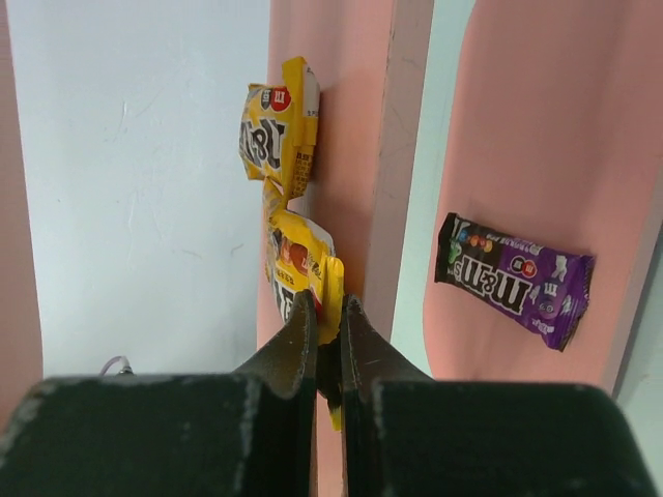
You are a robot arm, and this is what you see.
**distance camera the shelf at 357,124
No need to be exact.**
15 cm.

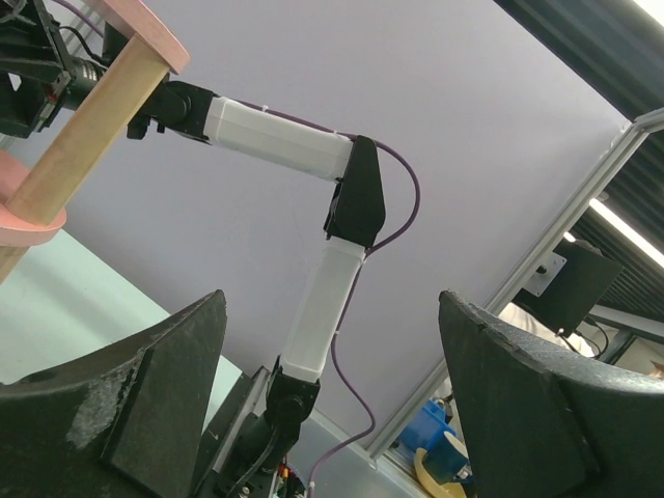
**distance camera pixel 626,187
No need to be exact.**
346 cm.

